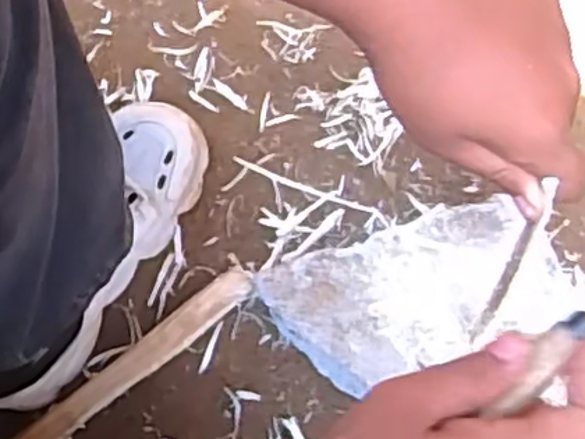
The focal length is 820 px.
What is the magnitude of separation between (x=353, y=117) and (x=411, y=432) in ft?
1.51

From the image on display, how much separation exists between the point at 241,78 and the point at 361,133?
0.12 m

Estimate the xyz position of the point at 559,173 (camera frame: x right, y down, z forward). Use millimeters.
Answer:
(119, -21, 376)

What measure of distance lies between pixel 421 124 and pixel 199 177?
351 millimetres

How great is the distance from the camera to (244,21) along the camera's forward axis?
775 mm

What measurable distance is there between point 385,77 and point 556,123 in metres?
0.08

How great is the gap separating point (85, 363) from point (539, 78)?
49.5cm

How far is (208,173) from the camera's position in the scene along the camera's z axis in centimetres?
71.1

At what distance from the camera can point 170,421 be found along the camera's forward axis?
2.343 feet

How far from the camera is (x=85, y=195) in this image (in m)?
0.54

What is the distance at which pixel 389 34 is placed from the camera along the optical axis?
33.6 centimetres

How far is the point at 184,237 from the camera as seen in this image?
707 millimetres

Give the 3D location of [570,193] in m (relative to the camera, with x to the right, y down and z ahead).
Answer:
(0.128, -0.013, 0.389)

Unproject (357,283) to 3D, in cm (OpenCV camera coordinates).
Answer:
(4.8, 4.8, 62.4)

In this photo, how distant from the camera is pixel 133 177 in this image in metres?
0.65

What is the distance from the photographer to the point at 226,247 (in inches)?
27.67

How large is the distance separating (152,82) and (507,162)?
1.396ft

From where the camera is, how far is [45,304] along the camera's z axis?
0.57 meters
